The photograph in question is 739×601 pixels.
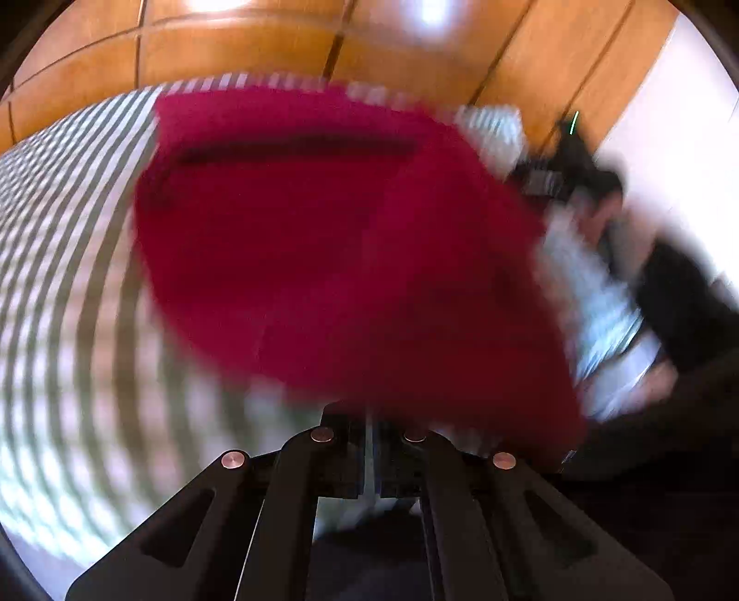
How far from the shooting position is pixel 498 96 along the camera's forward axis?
57.5cm

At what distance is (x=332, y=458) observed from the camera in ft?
0.249

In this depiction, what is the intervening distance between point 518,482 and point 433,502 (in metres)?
0.024

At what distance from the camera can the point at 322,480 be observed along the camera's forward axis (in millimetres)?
68

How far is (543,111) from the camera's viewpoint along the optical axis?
631 millimetres

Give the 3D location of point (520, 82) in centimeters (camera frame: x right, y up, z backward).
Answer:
(41.0, 62.3, -52.9)

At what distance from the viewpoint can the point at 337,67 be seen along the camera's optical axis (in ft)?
1.423

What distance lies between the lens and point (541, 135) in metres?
0.730

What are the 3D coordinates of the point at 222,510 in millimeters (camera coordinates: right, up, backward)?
(-34, -46, -47)

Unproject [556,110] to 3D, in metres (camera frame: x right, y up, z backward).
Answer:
(0.604, 0.649, -0.630)

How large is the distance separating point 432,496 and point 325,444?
3.4cm

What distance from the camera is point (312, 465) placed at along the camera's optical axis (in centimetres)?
6.8

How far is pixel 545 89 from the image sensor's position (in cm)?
55.2

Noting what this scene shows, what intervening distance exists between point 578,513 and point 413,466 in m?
0.049

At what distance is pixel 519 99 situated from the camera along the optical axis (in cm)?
58.6
